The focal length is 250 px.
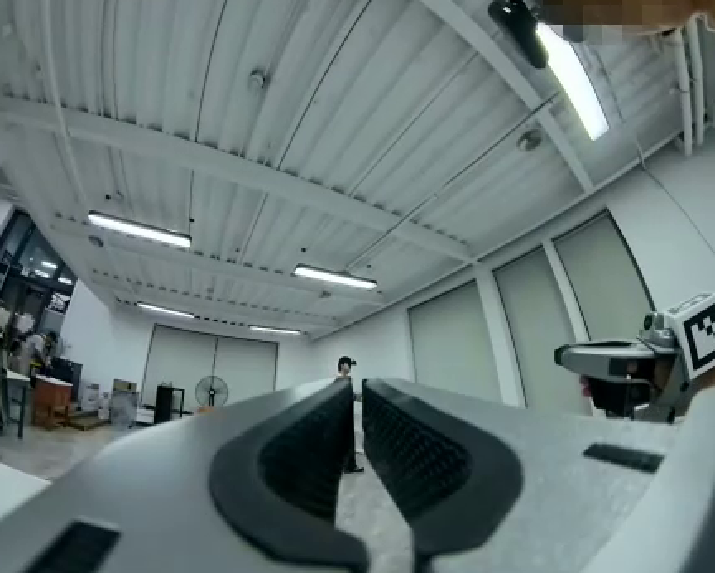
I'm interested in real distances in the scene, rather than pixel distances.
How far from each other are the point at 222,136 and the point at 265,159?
15.83 inches

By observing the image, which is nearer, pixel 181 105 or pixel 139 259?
pixel 181 105

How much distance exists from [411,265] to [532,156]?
89.43 inches

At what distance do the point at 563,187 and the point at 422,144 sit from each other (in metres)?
1.840

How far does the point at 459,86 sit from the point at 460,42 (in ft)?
1.061

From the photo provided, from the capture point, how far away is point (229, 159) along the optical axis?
173.5cm

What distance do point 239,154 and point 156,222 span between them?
5.213 ft

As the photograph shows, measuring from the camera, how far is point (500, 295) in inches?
127.63

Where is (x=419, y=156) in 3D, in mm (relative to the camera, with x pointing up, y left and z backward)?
(1107, -540, -1941)

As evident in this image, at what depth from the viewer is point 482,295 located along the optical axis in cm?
330.7

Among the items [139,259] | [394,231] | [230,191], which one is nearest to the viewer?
[230,191]

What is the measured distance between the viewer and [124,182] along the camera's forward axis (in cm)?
182.5

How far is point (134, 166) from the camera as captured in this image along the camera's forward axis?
168.3 cm

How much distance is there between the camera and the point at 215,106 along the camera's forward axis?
1.371m

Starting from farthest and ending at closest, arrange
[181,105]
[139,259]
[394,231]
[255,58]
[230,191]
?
[139,259] → [394,231] → [230,191] → [181,105] → [255,58]

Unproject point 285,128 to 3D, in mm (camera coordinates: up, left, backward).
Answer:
(1183, 544, -1620)

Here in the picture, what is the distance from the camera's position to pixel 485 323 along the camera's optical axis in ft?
11.170

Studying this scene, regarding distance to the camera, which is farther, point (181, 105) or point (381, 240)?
point (381, 240)

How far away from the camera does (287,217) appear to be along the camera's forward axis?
2604 millimetres

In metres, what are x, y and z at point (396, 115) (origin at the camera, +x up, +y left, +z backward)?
(1.254, -0.294, -1.580)

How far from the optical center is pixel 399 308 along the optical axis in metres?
4.812

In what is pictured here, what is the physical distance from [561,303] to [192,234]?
15.020 feet

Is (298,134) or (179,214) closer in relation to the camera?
(298,134)
